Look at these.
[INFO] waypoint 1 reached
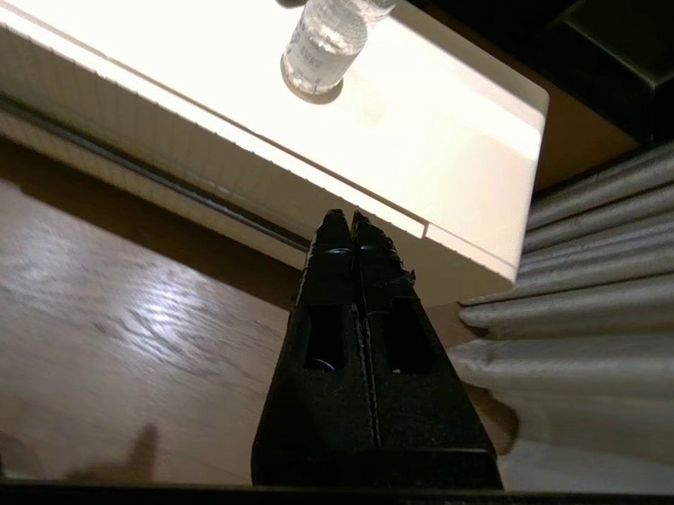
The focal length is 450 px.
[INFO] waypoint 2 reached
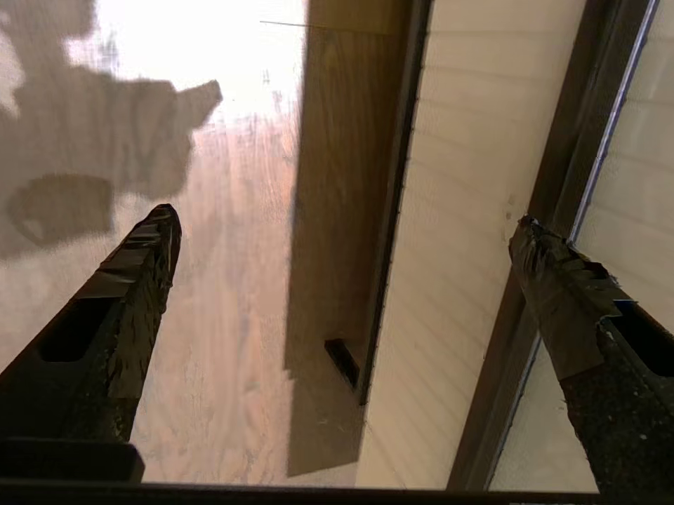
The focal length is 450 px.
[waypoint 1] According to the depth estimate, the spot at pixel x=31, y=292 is 73 centimeters from the camera.
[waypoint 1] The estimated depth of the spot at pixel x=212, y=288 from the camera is 84 centimeters.
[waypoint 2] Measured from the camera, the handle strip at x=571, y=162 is 20 centimeters away.
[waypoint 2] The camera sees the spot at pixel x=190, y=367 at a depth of 48 centimeters.
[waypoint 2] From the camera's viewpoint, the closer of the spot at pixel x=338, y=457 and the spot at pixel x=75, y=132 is the spot at pixel x=75, y=132.
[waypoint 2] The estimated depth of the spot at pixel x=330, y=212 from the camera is 47 centimeters.
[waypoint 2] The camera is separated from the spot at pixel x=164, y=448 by 51 centimeters.
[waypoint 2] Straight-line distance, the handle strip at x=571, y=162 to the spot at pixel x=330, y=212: 29 centimeters.
